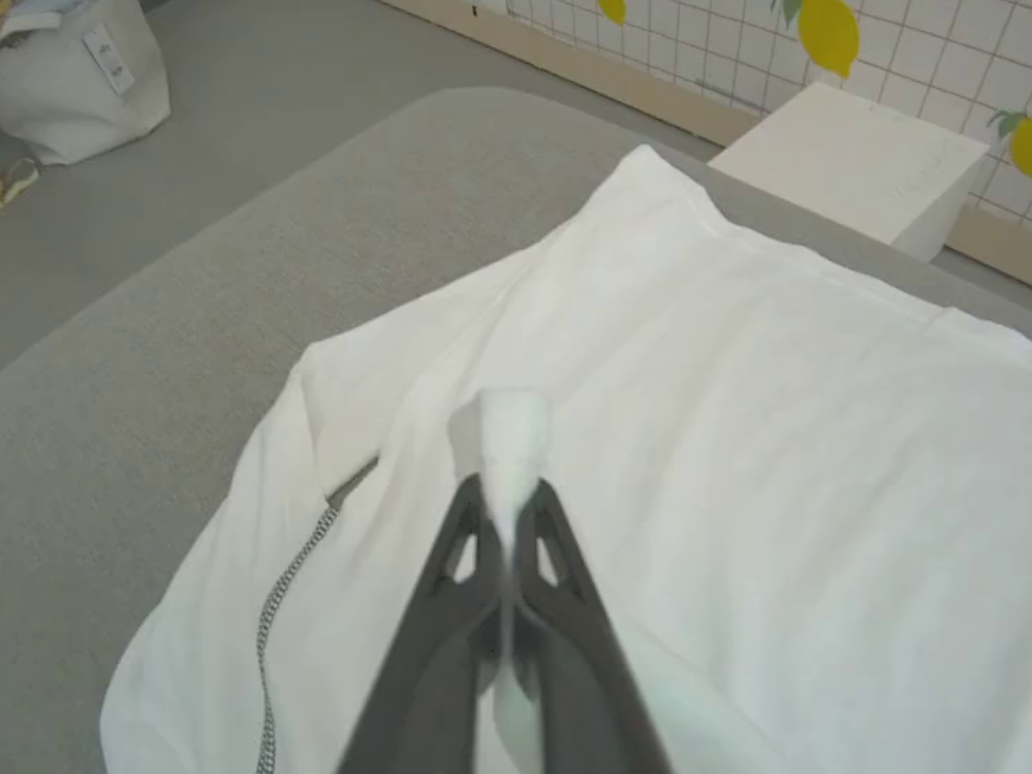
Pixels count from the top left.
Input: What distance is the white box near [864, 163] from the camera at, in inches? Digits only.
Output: 29.0
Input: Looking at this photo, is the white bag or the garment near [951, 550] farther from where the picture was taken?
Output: white bag
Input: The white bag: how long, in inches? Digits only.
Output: 13.6
